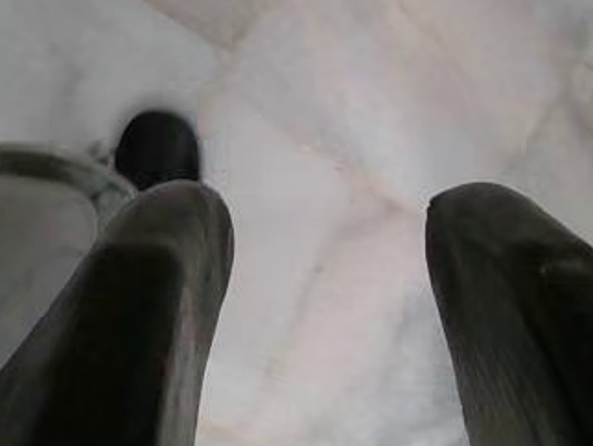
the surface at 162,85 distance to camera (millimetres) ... 615
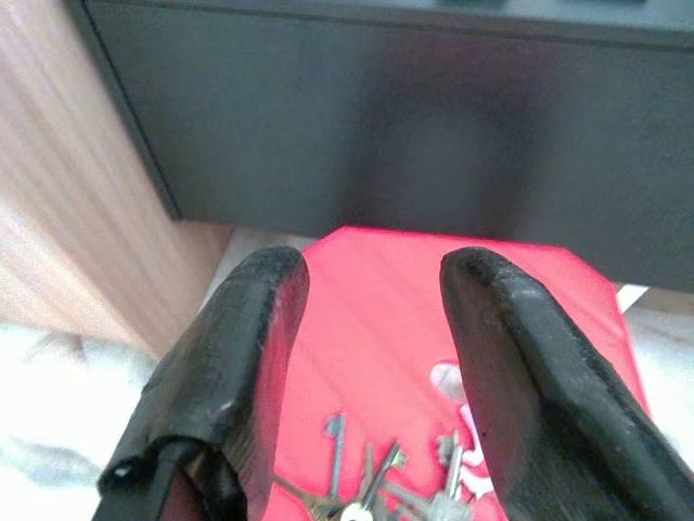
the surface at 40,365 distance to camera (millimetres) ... 781
